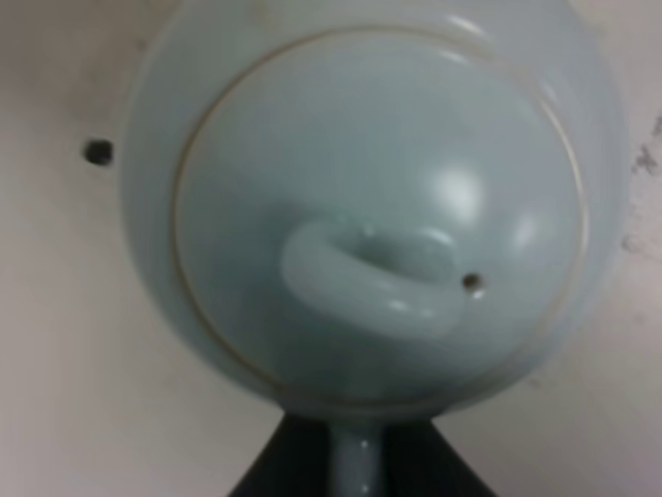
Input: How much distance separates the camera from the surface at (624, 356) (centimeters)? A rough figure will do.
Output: approx. 23 centimeters
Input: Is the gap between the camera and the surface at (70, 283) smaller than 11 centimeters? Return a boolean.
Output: false
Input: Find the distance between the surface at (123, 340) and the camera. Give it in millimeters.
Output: approx. 249 millimeters
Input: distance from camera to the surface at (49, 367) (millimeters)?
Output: approx. 257 millimeters
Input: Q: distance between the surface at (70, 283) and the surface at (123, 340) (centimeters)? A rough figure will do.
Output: approx. 3 centimeters
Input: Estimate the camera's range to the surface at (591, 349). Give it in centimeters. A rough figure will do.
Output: approx. 23 centimeters
